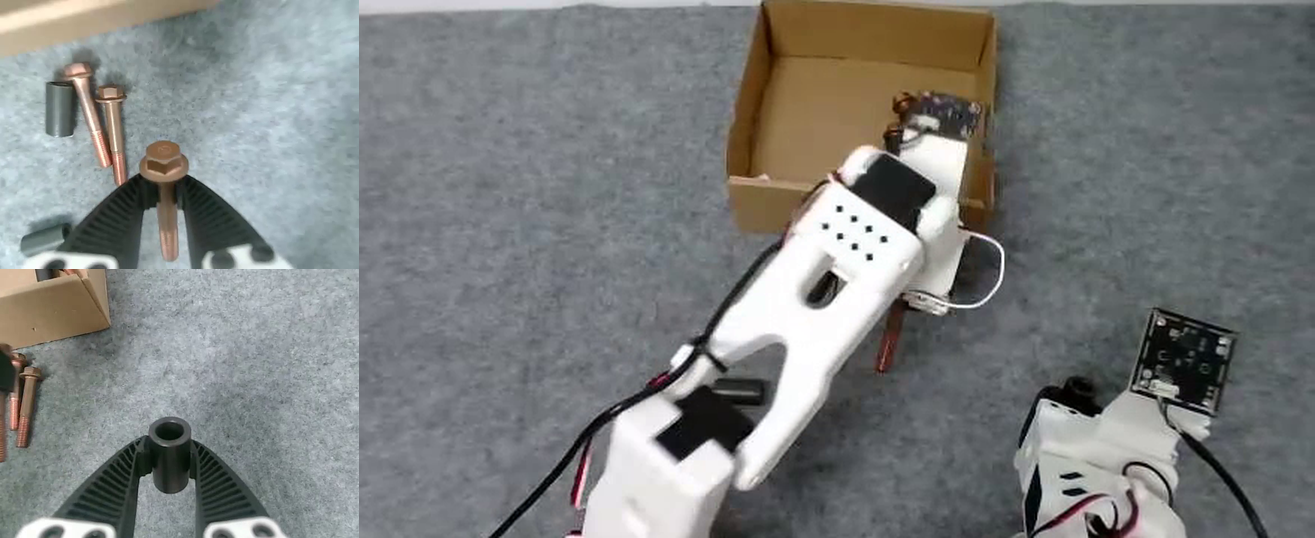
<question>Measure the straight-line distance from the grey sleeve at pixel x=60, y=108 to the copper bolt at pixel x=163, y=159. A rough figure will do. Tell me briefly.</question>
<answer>approx 91mm</answer>
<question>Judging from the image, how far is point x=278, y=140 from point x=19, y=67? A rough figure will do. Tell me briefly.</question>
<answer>Looks like 192mm.</answer>
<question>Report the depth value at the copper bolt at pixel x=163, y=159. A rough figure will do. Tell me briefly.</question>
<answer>Estimated at 111mm.</answer>
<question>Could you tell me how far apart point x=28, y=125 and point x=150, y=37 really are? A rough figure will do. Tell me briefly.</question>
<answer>Close to 105mm.</answer>
